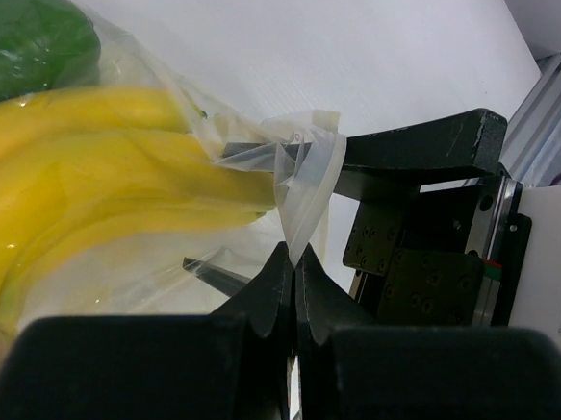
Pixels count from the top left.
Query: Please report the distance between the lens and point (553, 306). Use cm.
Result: 10.3 centimeters
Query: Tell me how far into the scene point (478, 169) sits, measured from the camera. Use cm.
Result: 11.7 centimeters
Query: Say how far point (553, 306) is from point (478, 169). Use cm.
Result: 4.5 centimeters
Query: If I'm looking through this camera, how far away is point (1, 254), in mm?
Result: 226 millimeters
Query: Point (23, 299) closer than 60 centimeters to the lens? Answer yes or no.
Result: yes
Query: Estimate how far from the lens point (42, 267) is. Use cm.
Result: 24.0 centimeters
